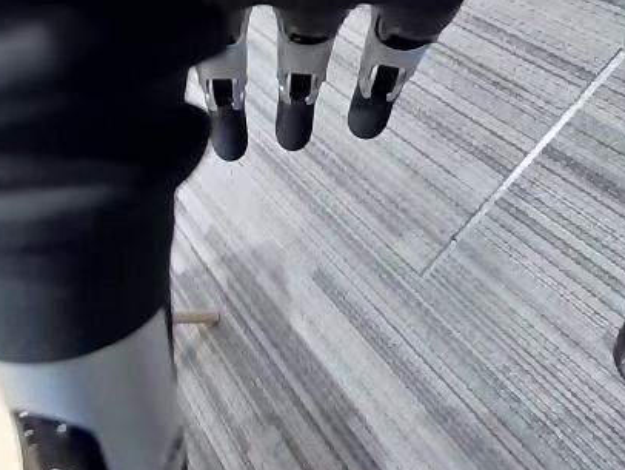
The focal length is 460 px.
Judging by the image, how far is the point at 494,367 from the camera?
0.523 metres

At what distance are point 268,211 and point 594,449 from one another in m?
0.495

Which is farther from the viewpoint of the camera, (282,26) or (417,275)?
(417,275)

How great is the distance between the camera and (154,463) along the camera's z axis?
0.075 m

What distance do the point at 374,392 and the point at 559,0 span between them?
0.505m

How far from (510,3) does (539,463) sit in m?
0.501

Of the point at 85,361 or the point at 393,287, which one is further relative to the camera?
the point at 393,287

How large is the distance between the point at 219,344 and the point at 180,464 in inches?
28.52

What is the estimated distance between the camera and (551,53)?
1.679 feet

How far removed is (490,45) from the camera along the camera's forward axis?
55.1 cm

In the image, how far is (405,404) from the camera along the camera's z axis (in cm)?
58.0

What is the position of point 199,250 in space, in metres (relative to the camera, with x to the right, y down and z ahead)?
(-0.205, 0.029, 0.832)

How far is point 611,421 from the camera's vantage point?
0.461 m

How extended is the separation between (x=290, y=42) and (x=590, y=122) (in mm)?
460

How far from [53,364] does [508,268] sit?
526mm

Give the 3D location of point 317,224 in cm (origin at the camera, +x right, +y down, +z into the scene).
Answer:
(0.8, -1.5, 67.9)

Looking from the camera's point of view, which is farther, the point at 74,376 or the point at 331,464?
the point at 331,464

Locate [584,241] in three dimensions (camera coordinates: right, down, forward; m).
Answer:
(0.274, 0.006, 0.485)

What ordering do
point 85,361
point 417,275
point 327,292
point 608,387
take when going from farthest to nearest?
point 327,292 → point 417,275 → point 608,387 → point 85,361

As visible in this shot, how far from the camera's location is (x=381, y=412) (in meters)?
0.598

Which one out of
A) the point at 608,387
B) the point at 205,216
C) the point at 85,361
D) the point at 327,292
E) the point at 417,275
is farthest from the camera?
the point at 205,216

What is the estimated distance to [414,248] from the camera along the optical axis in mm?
588

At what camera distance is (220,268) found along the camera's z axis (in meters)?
0.793
